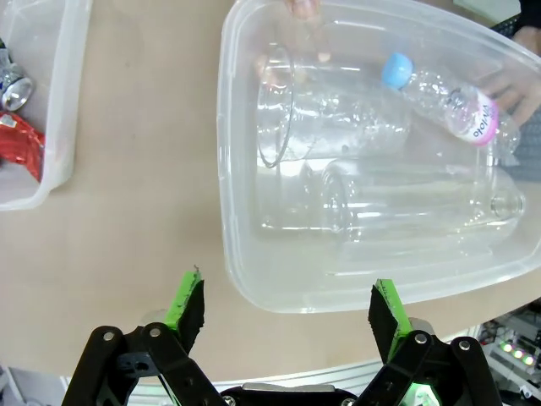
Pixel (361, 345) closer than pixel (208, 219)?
No

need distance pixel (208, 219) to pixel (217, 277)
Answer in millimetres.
Approximately 74 mm.

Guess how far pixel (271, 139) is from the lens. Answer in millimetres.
I'd say 341 mm.

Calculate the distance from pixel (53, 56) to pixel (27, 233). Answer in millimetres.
About 236 mm.

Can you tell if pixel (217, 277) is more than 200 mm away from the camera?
Yes

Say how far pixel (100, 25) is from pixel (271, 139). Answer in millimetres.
I'd say 271 mm.

